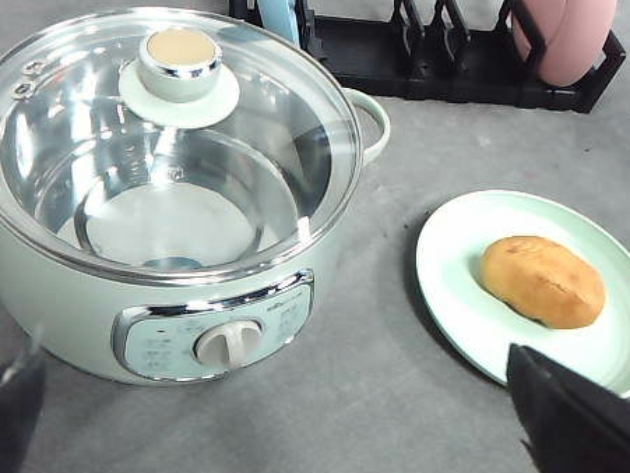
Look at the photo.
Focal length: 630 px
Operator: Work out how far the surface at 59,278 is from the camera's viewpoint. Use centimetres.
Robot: 33.2 centimetres
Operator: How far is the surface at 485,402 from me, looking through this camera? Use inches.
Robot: 18.7 inches
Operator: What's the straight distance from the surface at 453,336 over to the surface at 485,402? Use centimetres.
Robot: 5.1 centimetres
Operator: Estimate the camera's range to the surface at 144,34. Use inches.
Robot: 18.0 inches
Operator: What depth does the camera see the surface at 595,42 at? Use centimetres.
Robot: 61.3 centimetres
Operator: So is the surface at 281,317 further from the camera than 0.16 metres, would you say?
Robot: yes
